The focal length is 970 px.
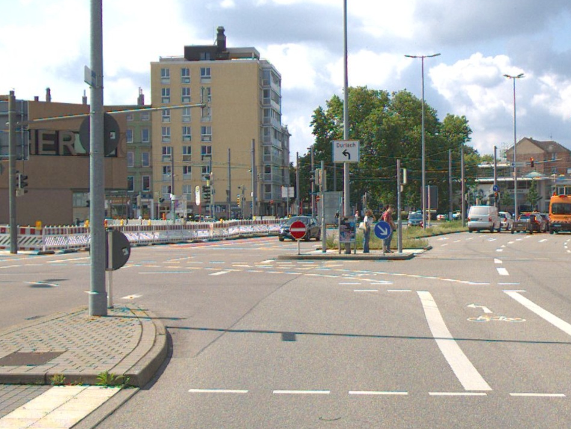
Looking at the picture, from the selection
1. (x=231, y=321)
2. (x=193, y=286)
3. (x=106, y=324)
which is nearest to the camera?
(x=106, y=324)

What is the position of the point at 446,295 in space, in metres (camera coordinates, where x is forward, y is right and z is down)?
(18.68, 3.12, 1.50)

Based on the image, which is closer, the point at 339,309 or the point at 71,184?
the point at 339,309

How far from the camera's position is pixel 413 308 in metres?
16.3

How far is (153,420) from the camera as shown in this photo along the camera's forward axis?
7538mm

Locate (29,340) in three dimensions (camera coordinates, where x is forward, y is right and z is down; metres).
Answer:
(11.28, -2.87, 1.34)

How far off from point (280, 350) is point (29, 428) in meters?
4.41

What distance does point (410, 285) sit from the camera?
20983mm

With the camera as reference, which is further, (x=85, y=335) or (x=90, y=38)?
(x=90, y=38)

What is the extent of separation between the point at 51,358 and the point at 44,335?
1.92 meters

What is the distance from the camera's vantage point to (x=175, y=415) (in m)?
7.63

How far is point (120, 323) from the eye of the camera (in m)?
12.9

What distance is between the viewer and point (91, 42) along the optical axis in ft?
44.7

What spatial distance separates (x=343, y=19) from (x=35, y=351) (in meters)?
25.6

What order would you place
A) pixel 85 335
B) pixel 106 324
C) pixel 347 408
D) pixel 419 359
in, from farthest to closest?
pixel 106 324 → pixel 85 335 → pixel 419 359 → pixel 347 408

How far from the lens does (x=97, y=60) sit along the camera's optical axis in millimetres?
13760

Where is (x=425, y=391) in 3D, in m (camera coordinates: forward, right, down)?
(8.65, 1.25, 1.51)

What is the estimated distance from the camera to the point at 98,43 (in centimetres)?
1371

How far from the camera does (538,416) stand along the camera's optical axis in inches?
293

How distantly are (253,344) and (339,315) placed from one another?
143 inches

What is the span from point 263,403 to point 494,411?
1.89m

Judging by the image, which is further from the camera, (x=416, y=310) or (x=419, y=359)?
(x=416, y=310)

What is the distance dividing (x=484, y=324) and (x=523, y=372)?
4399 millimetres
